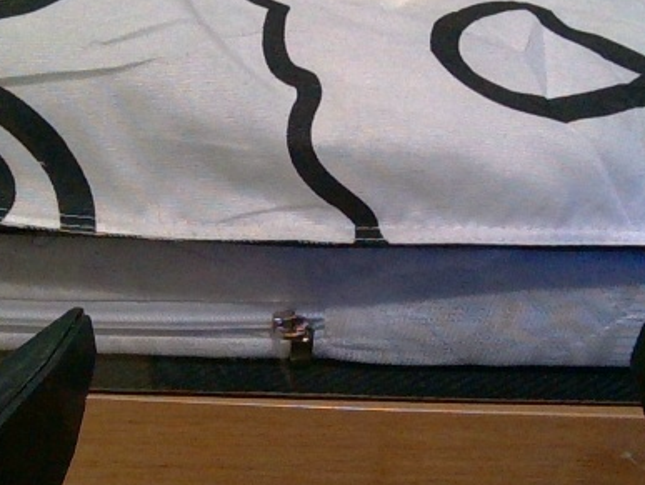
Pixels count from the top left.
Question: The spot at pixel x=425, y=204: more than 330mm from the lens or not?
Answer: No.

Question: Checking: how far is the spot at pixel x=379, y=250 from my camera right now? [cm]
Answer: 18.2cm.

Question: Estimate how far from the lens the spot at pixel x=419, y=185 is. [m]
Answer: 0.173m.

